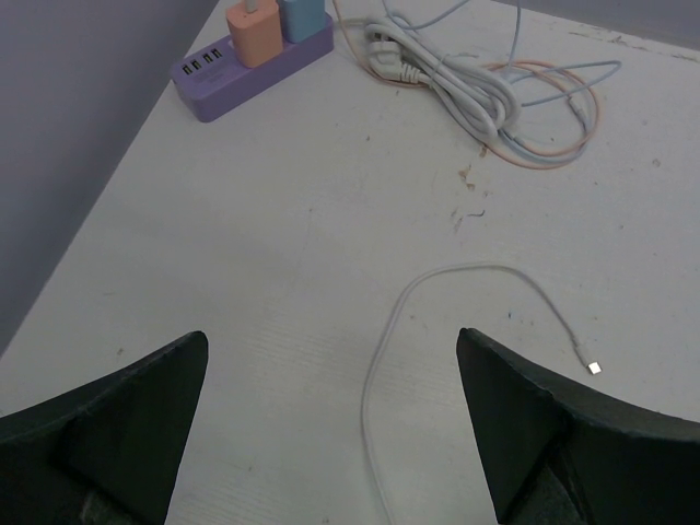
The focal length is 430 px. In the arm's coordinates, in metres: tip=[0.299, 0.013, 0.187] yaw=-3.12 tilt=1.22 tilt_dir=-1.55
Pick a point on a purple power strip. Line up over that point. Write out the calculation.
Purple power strip: at (212, 82)
Going straight down, the gripper lands at: (339, 389)
Offset right in the image ~ -0.115 m
Offset up in the image ~ 0.258 m
Image right, in the arm's axes = (cos(yaw), sin(yaw)) = (cos(-3.12), sin(-3.12)) = (-1.000, -0.022)
Image up, in the arm's axes = (-sin(yaw), cos(yaw)) = (0.022, -1.000)
Move = offset right * image right + offset up * image up = -0.115 * (-1.000, -0.022) + 0.258 * (0.022, -1.000) = (0.121, -0.255) m
New position = tip + move = (0.299, 0.013) + (0.121, -0.255) = (0.420, -0.242) m
Distance to move = sqrt(0.121**2 + (-0.255)**2) = 0.282 m
Already lined up (within 0.02 m)? 0.282 >= 0.02, so no
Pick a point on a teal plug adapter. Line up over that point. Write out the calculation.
Teal plug adapter: at (304, 19)
Going straight down, the gripper lands at: (339, 389)
Offset right in the image ~ -0.035 m
Offset up in the image ~ 0.314 m
Image right, in the arm's axes = (cos(yaw), sin(yaw)) = (cos(-3.12), sin(-3.12)) = (-1.000, -0.022)
Image up, in the arm's axes = (-sin(yaw), cos(yaw)) = (0.022, -1.000)
Move = offset right * image right + offset up * image up = -0.035 * (-1.000, -0.022) + 0.314 * (0.022, -1.000) = (0.042, -0.313) m
New position = tip + move = (0.299, 0.013) + (0.042, -0.313) = (0.341, -0.300) m
Distance to move = sqrt(0.042**2 + (-0.313)**2) = 0.316 m
Already lined up (within 0.02 m)? 0.316 >= 0.02, so no
